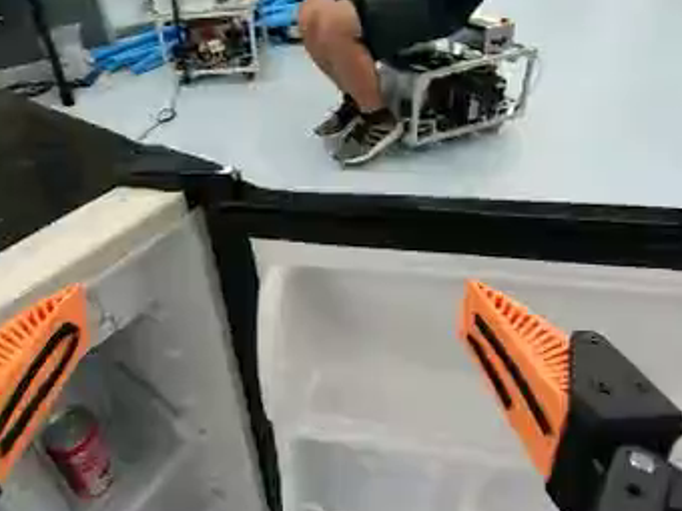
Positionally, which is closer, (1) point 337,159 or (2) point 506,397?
(2) point 506,397

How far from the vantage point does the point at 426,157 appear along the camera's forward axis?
194.8 centimetres

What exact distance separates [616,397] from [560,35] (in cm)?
351.6

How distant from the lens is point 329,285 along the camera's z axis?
1.151 feet

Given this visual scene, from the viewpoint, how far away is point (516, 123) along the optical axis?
2.166 m

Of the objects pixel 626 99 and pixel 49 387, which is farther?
pixel 626 99

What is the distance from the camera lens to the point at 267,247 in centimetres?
34.2

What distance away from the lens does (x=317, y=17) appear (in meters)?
1.517

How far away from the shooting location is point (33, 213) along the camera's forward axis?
11.70 inches

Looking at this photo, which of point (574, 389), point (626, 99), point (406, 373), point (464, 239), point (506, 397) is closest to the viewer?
point (574, 389)

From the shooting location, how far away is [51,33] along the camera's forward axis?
8.195ft

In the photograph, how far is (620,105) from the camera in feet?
7.480

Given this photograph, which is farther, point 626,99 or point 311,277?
point 626,99

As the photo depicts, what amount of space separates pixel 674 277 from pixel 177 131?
217.6 cm

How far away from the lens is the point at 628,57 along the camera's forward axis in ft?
9.001

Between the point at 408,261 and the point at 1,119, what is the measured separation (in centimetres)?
40.6

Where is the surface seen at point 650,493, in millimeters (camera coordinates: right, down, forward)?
(64, 49, 116)

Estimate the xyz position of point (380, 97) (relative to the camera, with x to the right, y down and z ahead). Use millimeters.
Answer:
(145, -599, 1779)

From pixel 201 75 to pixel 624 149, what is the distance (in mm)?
2163

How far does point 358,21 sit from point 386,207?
1.425 meters

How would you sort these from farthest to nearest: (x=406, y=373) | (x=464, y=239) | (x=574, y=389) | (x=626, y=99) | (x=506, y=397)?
(x=626, y=99)
(x=406, y=373)
(x=464, y=239)
(x=506, y=397)
(x=574, y=389)

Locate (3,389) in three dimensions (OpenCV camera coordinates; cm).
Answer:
(-9.1, 3.6, 12.3)

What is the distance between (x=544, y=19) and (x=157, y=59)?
267.1cm
